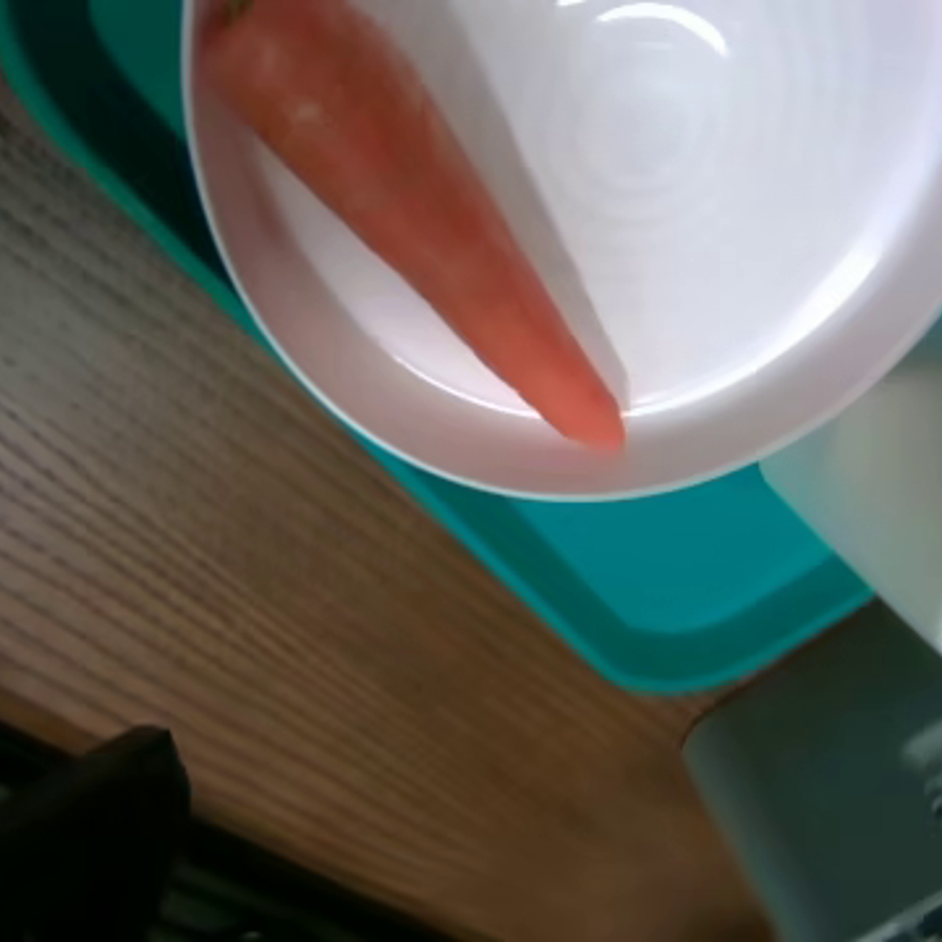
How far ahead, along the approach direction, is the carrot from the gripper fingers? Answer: 0.083 meters
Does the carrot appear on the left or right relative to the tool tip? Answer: Left
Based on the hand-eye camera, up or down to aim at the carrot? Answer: Up
